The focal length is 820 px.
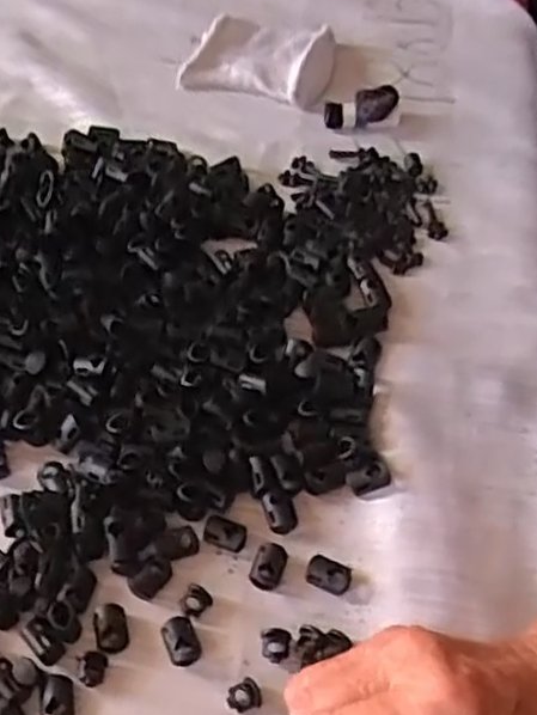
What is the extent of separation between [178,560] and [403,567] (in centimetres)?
10.1

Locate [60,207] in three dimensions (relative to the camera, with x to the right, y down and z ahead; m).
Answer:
(-0.117, -0.083, 0.465)

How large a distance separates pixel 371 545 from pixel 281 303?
143mm

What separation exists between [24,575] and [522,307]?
0.284 meters

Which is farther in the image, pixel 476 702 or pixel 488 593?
pixel 488 593

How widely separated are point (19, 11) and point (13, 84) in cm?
7.7

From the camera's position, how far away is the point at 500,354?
0.424 metres

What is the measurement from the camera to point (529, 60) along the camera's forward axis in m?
0.533

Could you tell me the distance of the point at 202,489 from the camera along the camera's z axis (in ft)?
1.231

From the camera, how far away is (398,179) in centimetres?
50.1

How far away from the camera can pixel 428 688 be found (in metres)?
0.258

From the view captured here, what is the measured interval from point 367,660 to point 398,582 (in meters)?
0.074

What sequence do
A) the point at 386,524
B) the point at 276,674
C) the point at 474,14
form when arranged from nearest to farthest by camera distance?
the point at 276,674, the point at 386,524, the point at 474,14

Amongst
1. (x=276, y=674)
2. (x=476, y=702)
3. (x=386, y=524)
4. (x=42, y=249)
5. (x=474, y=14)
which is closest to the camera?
(x=476, y=702)

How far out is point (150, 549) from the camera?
14.22 inches

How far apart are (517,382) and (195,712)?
0.222m

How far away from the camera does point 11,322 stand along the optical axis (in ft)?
1.406

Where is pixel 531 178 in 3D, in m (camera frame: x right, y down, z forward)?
(0.149, -0.099, 0.494)

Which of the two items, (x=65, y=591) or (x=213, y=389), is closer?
(x=65, y=591)

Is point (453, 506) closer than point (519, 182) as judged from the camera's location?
Yes

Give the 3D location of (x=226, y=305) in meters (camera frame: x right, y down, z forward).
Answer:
(-0.023, -0.026, 0.439)

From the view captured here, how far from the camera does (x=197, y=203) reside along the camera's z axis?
0.482m

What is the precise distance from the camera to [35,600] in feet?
1.115
